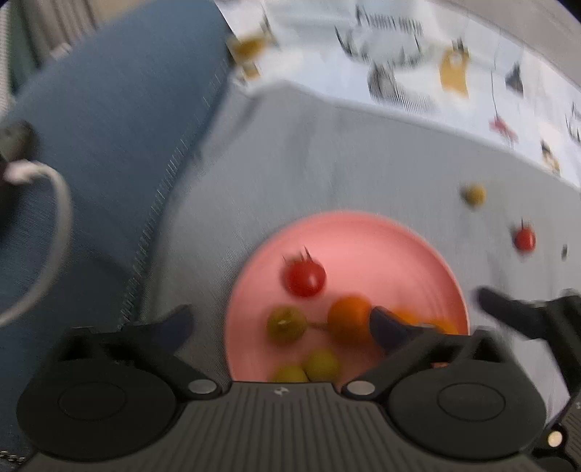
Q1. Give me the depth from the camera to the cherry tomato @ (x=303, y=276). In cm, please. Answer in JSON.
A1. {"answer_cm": 20.5}

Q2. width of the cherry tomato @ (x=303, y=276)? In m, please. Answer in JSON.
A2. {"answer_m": 0.033}

